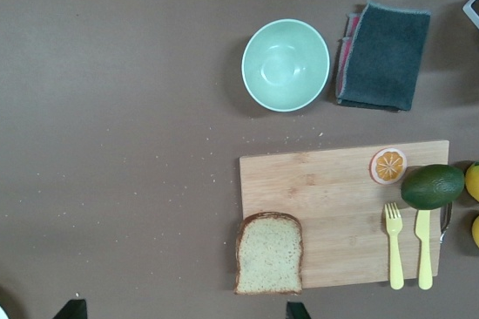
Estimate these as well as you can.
Prompt: Suppose the image is mirrored across its vertical midline. Is the cutting board located at (325,187) then right or left of centre?
Response: Left

Prompt: Which way should the camera turn, left or right, for the cutting board located at (325,187) to leave the frame before whatever is at the centre of the current view does?
Response: Left

